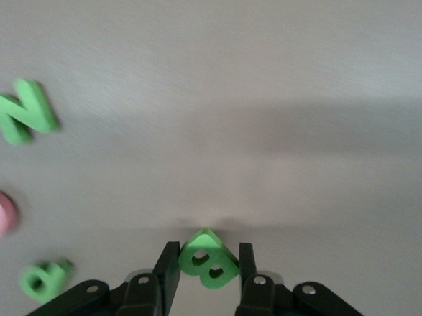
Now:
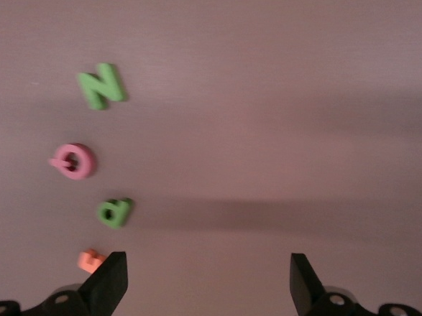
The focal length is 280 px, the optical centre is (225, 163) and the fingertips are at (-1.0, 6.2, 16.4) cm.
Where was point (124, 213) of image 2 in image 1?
[58, 283]
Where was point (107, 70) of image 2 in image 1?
[29, 90]
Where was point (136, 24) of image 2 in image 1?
[69, 29]
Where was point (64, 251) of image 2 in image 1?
out of view
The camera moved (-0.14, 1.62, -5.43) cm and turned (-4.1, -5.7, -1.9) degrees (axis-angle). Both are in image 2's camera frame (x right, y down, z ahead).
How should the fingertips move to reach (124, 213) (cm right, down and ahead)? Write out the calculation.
Same point in image 1: (58, 283)
Lens distortion: small
With the camera's turn undone = (58, 283) rotated by (4.1, 5.7, 1.9) degrees = (94, 250)
Parallax in y = 250 - 213 = 37 px
Pixels from centre = 250 - 163 = 87 px
Depth = (focal length · move down - pixels from centre · move ahead) / parallax = (280 · 1.62 - 87 · (-5.43)) / 37 = (453.6 - (-472.41)) / 37 = 926.01 / 37 = 25.0 cm
Right of the camera = (x - centre x) · depth / focal length = (124 - 225) · 25.0 / 280 = -9.0 cm
Down from the camera = (y - centre y) · depth / focal length = (213 - 163) · 25.0 / 280 = 4.5 cm
Offset = (right, down, depth) - fingertips = (-9.0, 4.5, 25.0) - (-1.0, 6.2, 16.4) = (-8.0, -1.7, 8.6) cm
Between the fingers? no
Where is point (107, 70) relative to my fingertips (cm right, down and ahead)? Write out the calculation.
Same point in image 1: (29, 90)
Lens distortion: small
With the camera's turn undone = (29, 90) rotated by (4.1, 5.7, 1.9) degrees = (67, 68)
Parallax in x = 67 - 107 = -40 px
Pixels from centre = 67 - 225 = -158 px
Depth = (focal length · move right - pixels from centre · move ahead) / parallax = (280 · (-0.14) - (-158) · (-5.43)) / (-40) = (-39.2 - 857.94) / (-40) = -897.14 / (-40) = 22.4 cm
Right of the camera ≈ -9.6 cm
Down from the camera ≈ -7.5 cm
Offset = (right, down, depth) - fingertips = (-9.6, -7.5, 22.4) - (-1.0, 6.2, 16.4) = (-8.6, -13.7, 6.0) cm
Between the fingers? no
